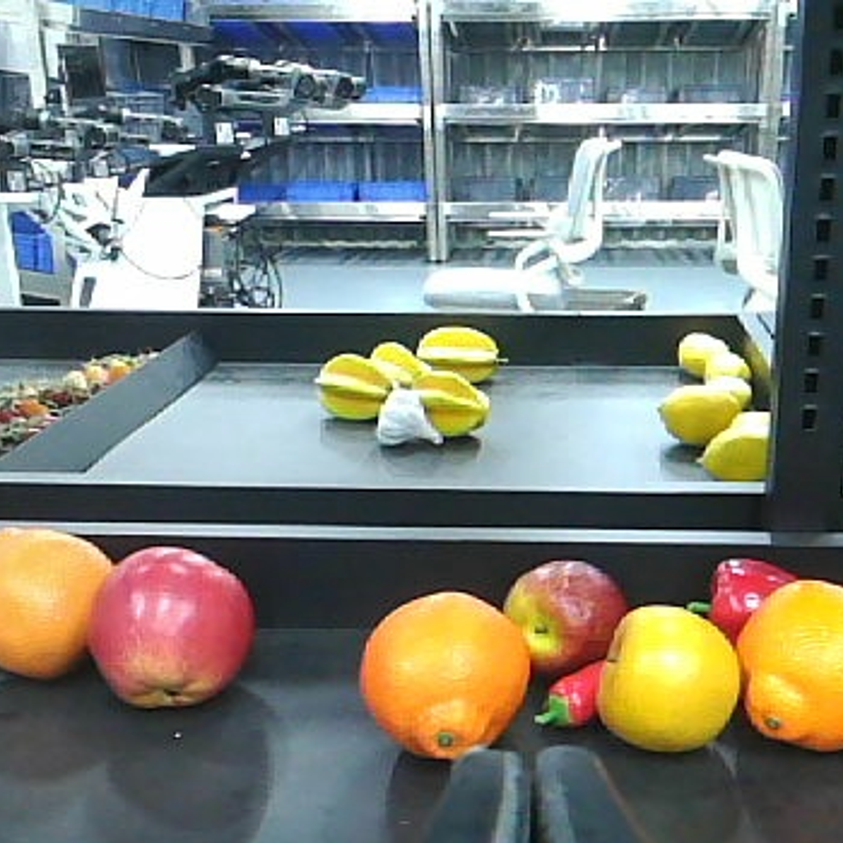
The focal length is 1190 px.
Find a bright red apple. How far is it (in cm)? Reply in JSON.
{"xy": [174, 620], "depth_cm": 68.4}
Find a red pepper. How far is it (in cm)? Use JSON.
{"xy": [574, 692], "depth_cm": 68.8}
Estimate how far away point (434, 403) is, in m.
1.210
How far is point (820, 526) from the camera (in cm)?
81.3
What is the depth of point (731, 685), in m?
0.647
